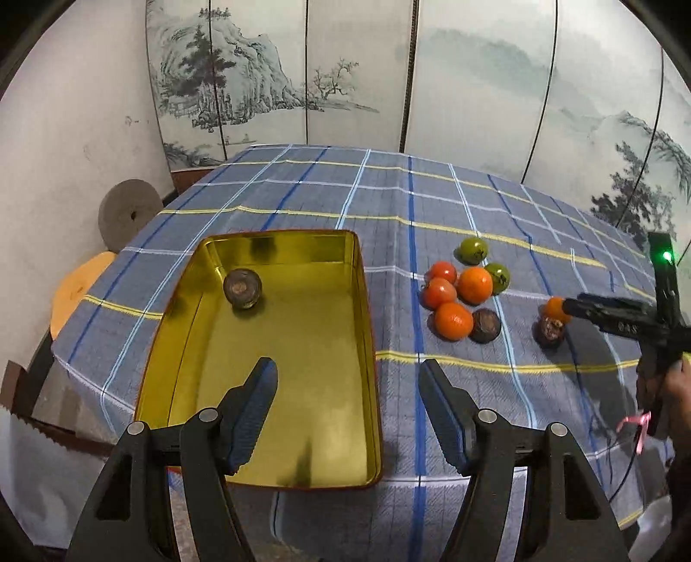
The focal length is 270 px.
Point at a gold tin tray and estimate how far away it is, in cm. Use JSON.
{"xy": [320, 438], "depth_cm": 18.0}
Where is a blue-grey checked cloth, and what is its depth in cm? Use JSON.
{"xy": [411, 209], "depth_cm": 40.1}
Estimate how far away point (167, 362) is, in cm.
18.7
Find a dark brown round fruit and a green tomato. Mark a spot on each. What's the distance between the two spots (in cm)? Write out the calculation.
Dark brown round fruit: pixel (241, 283), depth ≈ 24.9 cm
Green tomato: pixel (500, 274), depth ≈ 26.6 cm
Gap across the image ≈ 28.0 cm
Depth gap = 26.6 - 24.9 = 1.7 cm
Total distance = sqrt(gap across the image^2 + depth gap^2) = sqrt(28.0^2 + 1.7^2) = 28.1 cm
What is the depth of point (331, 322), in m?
0.254
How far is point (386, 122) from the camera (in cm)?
82.8
